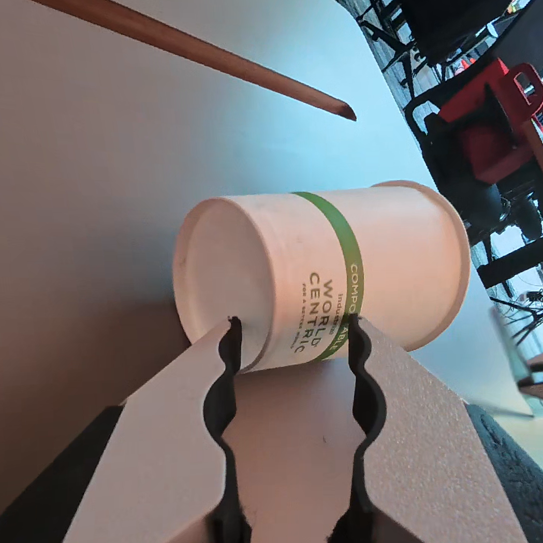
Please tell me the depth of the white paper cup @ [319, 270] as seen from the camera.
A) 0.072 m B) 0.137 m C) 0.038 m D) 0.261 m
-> B
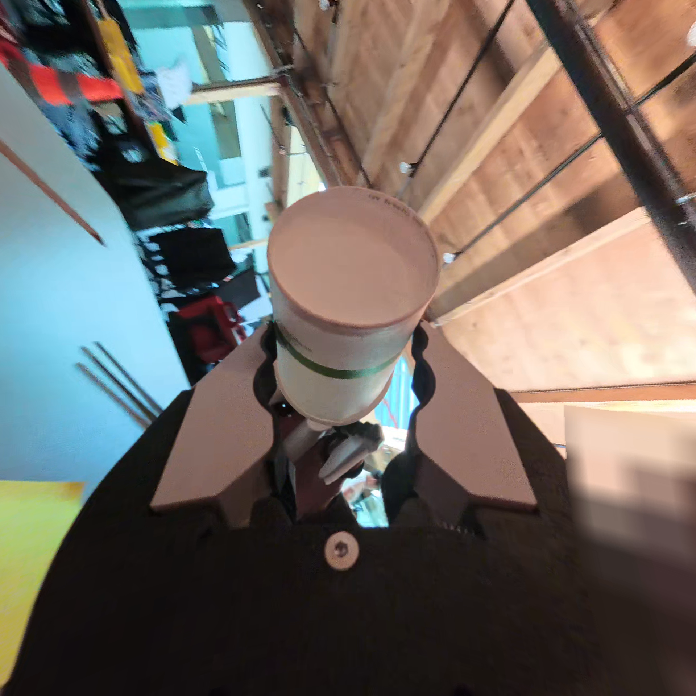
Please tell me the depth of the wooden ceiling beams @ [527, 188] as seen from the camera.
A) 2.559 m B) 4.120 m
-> A
